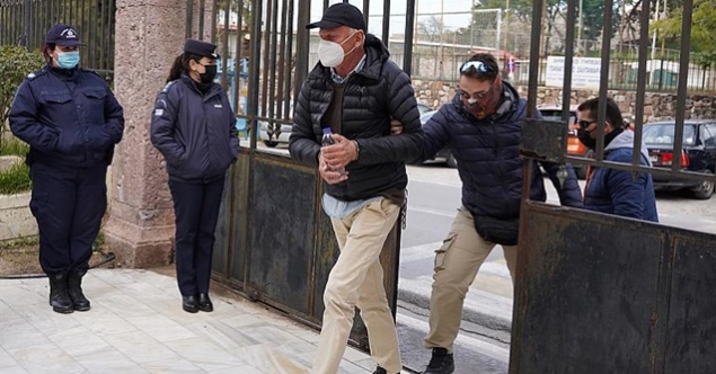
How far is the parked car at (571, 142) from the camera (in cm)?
414.5
